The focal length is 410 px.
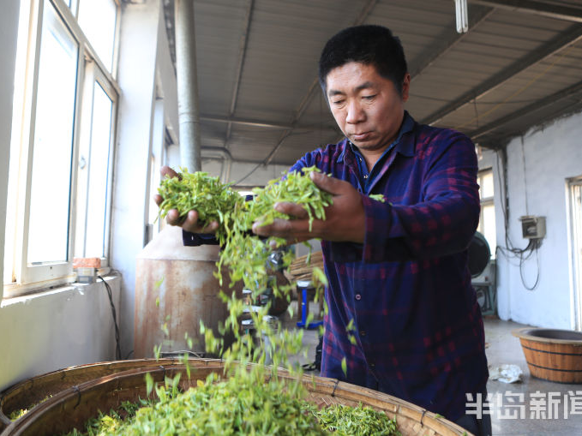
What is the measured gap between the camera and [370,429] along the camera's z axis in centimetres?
133

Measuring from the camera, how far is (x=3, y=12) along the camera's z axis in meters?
1.77

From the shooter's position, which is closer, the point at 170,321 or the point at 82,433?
the point at 82,433

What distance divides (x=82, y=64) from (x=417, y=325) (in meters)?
3.38

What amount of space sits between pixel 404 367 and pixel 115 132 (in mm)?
4156

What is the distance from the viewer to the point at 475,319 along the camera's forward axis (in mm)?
1560

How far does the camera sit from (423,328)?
1.48m

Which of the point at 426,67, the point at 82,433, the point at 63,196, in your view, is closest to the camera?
the point at 82,433

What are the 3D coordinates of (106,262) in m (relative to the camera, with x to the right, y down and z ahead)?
(-1.94, 0.47, 4.34)

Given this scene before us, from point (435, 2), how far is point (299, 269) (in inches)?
216

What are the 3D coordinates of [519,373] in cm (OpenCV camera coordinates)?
(289, 196, 528)

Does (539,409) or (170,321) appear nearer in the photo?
(170,321)

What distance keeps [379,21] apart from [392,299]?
205 inches

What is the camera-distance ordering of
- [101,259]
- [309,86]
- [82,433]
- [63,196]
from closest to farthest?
[82,433], [63,196], [101,259], [309,86]

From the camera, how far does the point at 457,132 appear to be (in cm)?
150

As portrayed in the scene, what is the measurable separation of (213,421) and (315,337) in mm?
6923

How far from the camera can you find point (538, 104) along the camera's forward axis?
312 inches

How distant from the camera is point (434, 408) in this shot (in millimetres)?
1496

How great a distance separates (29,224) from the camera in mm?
2386

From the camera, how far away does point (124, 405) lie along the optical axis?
1505mm

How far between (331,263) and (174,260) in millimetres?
1941

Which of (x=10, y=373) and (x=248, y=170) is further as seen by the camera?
(x=248, y=170)

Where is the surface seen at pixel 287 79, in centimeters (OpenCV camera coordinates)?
(-7, -259, 774)
